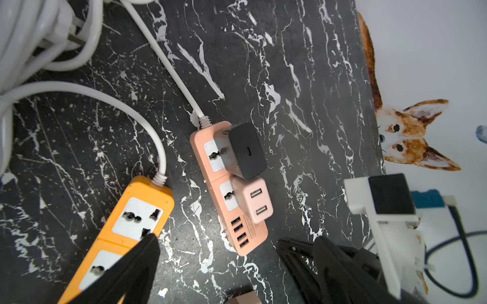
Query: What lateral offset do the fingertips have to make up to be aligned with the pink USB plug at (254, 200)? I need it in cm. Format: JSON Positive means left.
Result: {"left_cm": -1.5}
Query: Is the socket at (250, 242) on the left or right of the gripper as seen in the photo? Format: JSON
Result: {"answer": "right"}
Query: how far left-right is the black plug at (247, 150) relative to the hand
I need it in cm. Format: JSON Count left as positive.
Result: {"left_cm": -0.8}
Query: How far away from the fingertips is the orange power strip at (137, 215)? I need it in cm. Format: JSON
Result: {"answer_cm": 11.9}
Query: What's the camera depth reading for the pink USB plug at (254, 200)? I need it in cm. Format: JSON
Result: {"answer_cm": 16.7}
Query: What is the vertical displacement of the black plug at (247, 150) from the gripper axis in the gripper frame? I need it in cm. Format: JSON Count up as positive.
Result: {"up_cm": 1.5}
